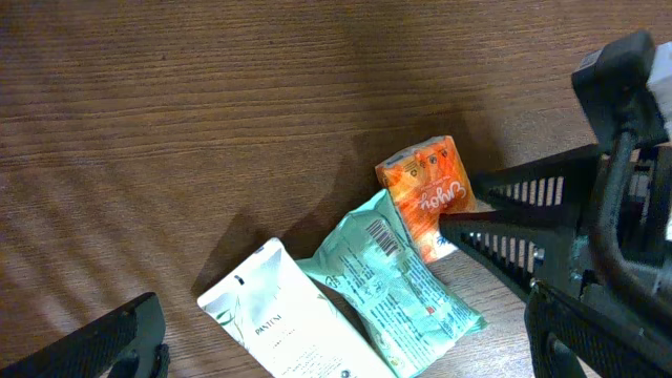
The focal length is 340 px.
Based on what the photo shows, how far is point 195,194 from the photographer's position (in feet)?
0.740

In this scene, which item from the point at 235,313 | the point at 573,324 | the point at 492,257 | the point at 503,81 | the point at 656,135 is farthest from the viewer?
the point at 503,81

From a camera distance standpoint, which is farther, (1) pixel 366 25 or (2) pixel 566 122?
(2) pixel 566 122

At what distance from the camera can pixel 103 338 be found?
68 mm

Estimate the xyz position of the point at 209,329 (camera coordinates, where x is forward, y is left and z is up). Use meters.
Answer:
(0.240, 0.090, -0.099)

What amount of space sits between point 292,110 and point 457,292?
0.186m

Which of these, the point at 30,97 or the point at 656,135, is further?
the point at 30,97

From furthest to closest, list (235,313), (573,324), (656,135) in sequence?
(235,313), (656,135), (573,324)

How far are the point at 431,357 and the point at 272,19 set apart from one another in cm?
24.4

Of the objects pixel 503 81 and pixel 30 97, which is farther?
pixel 503 81

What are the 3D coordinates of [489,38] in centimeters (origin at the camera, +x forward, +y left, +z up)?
(23.9, -10.8, 10.7)

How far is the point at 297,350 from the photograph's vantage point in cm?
22.3

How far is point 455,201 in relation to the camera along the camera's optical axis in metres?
0.222

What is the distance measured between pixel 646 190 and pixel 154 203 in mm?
271

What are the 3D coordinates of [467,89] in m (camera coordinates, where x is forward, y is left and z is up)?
(0.242, -0.093, 0.071)

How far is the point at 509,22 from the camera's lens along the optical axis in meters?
0.240

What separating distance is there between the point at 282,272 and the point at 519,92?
8.30 inches

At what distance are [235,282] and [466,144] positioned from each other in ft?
0.616

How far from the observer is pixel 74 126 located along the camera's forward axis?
8.23 inches

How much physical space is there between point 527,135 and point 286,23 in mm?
192

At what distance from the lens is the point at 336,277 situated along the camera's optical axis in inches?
8.45

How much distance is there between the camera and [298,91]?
0.226m

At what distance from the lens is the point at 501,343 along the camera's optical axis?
0.279m
